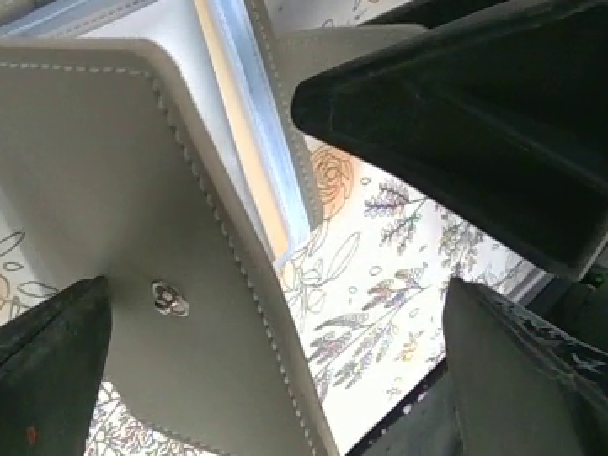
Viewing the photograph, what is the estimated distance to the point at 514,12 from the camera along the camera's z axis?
5.86 inches

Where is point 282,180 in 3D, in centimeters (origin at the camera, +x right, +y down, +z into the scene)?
(-0.6, -1.3, 20.6)

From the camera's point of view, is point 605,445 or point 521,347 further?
point 521,347

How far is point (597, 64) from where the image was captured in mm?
150

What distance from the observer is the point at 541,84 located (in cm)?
15.7

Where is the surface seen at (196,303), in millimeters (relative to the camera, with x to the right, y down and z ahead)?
(-19, 13, 128)

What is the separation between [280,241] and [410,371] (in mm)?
128

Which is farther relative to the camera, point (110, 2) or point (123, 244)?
point (110, 2)

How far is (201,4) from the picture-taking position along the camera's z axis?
17.5cm

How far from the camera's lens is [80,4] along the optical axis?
16.2 cm

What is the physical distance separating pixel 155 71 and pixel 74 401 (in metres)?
0.06

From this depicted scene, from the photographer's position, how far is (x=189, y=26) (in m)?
0.17

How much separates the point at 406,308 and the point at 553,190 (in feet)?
0.45

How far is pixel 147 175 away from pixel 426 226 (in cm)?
19.3

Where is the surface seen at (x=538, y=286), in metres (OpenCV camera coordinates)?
(0.120, 0.030, 0.376)

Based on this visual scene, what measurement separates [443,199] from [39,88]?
3.82 inches

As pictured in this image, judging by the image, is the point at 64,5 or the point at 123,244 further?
the point at 64,5

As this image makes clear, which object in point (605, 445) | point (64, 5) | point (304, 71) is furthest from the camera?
point (304, 71)

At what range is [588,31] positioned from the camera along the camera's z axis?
0.15m

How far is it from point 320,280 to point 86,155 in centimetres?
14.1

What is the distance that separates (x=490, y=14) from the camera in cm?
15.4

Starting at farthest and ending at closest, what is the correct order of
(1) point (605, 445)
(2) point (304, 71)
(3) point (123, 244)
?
(2) point (304, 71) > (3) point (123, 244) > (1) point (605, 445)

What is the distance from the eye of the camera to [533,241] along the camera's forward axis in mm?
166
